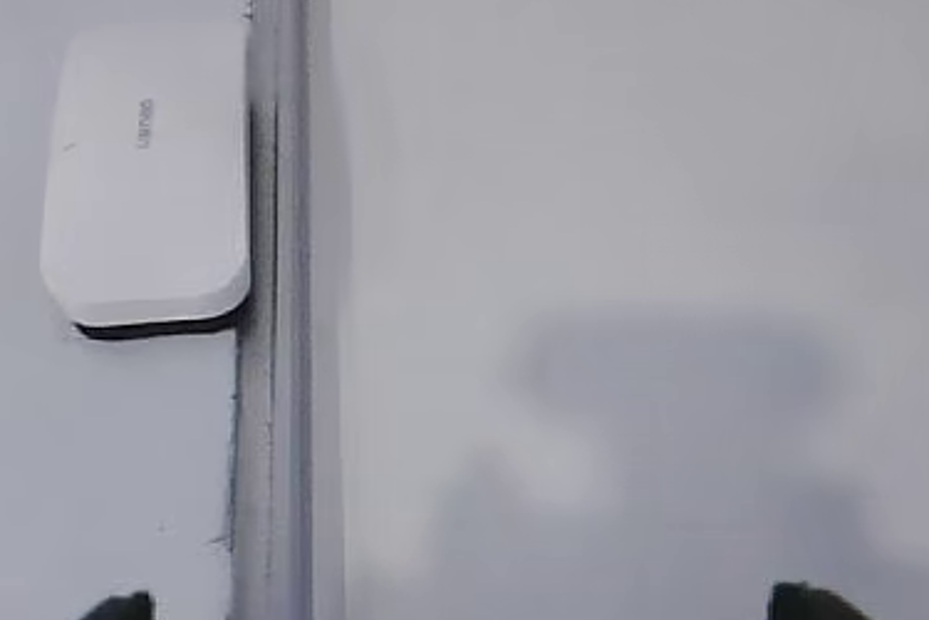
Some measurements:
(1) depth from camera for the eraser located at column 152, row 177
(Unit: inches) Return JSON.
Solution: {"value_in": 14.8}
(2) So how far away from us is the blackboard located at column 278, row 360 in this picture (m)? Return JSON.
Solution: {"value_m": 0.373}
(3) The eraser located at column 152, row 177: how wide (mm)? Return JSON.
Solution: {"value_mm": 62}
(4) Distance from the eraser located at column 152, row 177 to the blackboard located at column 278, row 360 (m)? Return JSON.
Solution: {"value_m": 0.069}
